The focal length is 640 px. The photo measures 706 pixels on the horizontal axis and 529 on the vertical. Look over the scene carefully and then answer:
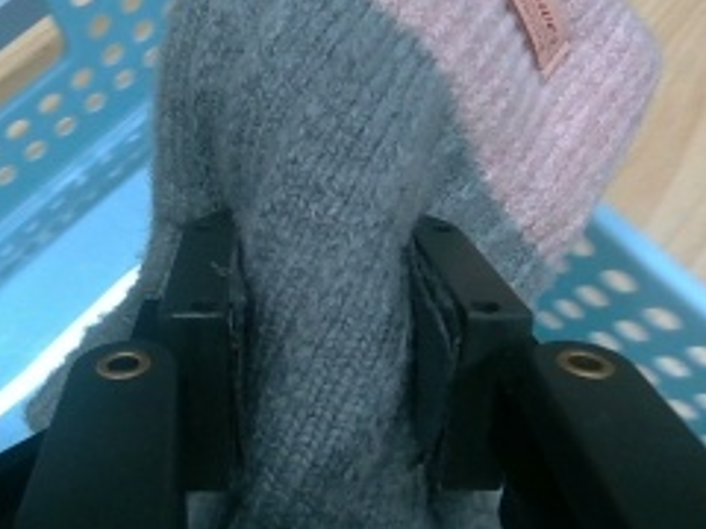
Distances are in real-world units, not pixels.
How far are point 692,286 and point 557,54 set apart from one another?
0.086 metres

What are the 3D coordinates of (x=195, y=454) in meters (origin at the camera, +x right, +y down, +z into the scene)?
(-0.021, 0.025, 0.082)

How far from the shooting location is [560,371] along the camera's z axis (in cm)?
7.7

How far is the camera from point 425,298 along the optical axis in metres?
0.093

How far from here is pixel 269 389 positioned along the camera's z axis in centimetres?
9.3

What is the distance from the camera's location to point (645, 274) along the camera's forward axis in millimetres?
181

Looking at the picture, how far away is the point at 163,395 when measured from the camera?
6.9 cm

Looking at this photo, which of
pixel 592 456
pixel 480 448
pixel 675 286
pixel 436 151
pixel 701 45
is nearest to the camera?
pixel 592 456

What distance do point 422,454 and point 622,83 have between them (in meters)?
0.082

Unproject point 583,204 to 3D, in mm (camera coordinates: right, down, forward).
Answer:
(43, -11, 125)

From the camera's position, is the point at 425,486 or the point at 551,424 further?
the point at 425,486

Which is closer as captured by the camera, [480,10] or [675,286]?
[480,10]

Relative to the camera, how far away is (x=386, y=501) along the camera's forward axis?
0.093 m

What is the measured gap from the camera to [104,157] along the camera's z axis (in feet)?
0.861

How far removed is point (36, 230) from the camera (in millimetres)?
249

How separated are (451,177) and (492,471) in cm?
5.0

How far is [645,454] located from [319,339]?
44mm
